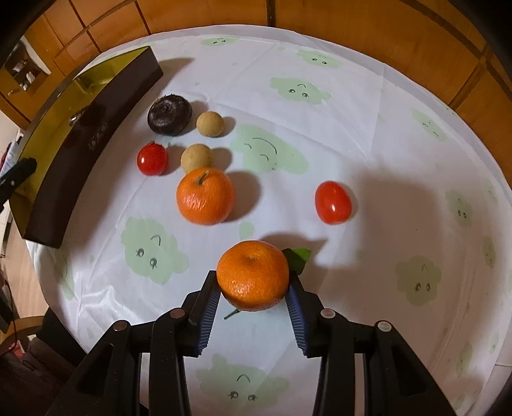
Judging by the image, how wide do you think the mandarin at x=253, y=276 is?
40 millimetres.
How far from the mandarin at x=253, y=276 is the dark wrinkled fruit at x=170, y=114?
156 millimetres.
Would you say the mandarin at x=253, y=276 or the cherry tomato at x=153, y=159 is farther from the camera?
The cherry tomato.
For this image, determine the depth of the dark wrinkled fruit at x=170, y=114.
149 millimetres.
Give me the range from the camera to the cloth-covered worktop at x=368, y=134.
158 millimetres.
